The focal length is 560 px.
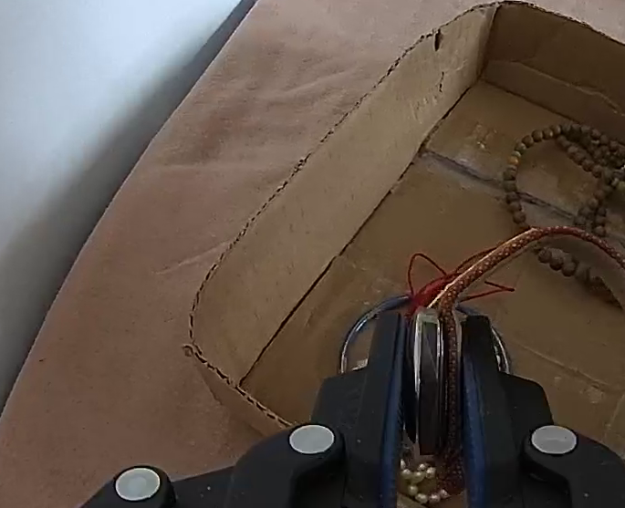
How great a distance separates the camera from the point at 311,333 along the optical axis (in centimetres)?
23.6

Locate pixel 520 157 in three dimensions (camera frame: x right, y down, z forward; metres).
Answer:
(0.109, -0.050, 0.278)

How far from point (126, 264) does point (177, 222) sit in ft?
0.112

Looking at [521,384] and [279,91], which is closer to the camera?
[521,384]

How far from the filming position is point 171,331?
0.246m

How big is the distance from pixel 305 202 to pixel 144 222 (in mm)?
100

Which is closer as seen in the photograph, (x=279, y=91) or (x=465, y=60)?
(x=465, y=60)

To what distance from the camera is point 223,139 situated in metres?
0.312

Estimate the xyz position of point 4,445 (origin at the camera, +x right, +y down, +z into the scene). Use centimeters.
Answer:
(-14.2, 8.8, 21.6)

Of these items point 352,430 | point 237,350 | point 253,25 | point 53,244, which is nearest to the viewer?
point 352,430

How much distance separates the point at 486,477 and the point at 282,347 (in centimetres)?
16.3

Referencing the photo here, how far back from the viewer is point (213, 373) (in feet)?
0.552

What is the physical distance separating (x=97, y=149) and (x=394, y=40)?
0.214 meters

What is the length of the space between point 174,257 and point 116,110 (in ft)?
0.339

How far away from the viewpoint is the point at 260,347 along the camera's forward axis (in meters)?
0.228

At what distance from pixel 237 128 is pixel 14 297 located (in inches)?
6.21

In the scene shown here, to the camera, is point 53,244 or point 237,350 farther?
point 53,244

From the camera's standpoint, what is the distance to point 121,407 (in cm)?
22.8

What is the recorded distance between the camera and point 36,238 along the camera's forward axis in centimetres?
26.5

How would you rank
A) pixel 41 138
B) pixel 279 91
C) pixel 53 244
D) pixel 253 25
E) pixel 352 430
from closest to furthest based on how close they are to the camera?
1. pixel 352 430
2. pixel 41 138
3. pixel 53 244
4. pixel 279 91
5. pixel 253 25

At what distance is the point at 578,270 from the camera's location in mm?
241

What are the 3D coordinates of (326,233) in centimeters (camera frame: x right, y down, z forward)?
(0.6, -0.9, 24.4)

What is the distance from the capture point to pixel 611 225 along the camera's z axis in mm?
259
